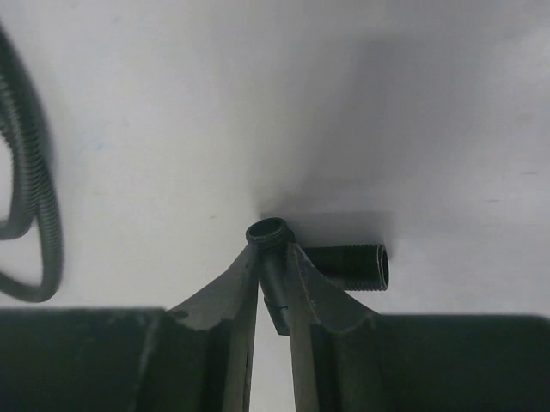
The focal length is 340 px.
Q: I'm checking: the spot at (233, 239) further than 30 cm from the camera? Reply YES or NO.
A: NO
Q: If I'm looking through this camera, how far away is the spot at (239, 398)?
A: It's about 7.7 cm away.
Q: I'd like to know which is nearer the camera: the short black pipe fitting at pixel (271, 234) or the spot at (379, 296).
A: The short black pipe fitting at pixel (271, 234), by the look of it.
